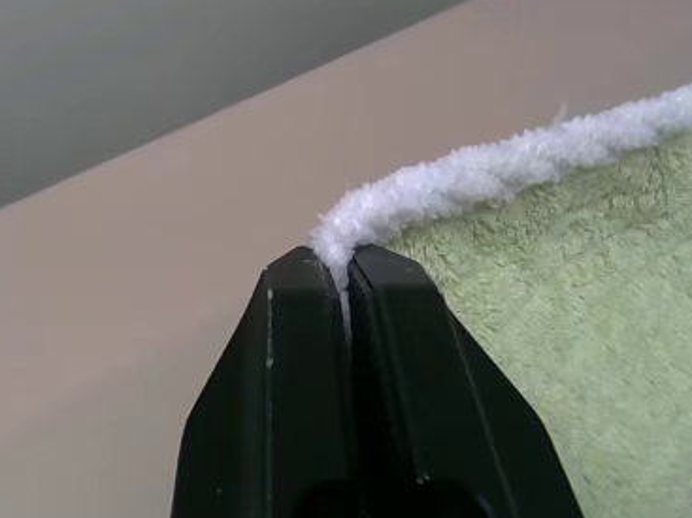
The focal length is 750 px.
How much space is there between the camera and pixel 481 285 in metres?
0.110

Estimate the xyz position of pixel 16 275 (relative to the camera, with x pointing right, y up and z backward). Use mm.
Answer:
(-203, -11, -442)

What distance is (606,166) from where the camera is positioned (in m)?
0.111

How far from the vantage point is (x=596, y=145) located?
4.29 inches

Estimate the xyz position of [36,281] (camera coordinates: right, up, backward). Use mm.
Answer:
(-187, -14, -435)

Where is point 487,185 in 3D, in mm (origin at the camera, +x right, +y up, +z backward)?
(18, 10, -101)

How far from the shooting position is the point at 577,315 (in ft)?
0.395

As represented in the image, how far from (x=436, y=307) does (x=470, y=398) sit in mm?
12

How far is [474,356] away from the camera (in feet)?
0.248

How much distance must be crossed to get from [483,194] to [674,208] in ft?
0.124

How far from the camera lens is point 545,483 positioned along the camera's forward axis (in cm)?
6.6

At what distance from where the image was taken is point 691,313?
13.4cm

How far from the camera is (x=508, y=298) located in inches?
4.46

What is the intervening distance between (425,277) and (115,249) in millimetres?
401

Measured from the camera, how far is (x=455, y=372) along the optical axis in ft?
0.234
